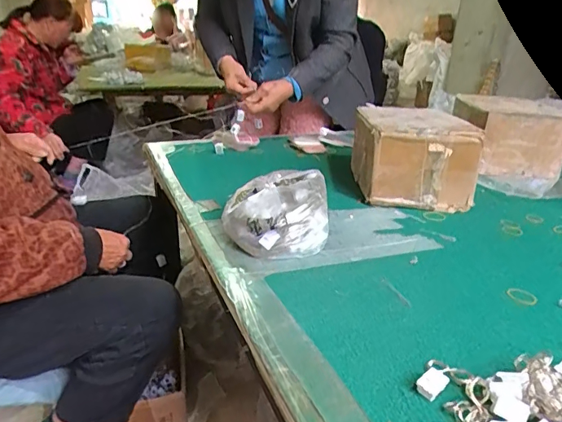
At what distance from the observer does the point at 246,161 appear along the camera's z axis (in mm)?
1161

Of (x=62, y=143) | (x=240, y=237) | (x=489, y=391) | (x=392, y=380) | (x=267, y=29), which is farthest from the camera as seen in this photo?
(x=62, y=143)

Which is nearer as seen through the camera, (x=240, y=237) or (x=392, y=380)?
(x=392, y=380)

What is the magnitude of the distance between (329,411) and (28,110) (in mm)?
2174

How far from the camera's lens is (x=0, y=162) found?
761mm

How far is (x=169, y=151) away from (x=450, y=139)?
680 millimetres

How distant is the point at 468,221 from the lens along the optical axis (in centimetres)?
81.7

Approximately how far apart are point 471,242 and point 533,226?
0.537 feet

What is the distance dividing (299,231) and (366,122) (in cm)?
33.7

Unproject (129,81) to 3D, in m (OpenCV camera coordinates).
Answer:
(-0.665, -0.569, 2.030)

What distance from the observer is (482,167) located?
41.88 inches

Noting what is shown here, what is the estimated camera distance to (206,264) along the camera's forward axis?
673mm

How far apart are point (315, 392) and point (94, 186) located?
5.031 feet

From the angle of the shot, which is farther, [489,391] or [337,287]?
[337,287]

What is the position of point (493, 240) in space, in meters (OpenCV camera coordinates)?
(0.342, 0.048, 0.744)

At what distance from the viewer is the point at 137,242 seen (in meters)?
1.079

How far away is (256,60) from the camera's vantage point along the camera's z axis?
1302mm

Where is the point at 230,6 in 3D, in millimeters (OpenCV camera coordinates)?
(-133, -536, 1212)

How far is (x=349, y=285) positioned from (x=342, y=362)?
0.140 metres

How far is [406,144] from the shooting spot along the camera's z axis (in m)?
0.820

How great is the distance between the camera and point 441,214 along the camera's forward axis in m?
0.846

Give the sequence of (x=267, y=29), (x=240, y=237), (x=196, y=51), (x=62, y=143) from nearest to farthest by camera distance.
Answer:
1. (x=240, y=237)
2. (x=267, y=29)
3. (x=62, y=143)
4. (x=196, y=51)

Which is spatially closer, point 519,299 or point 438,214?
point 519,299
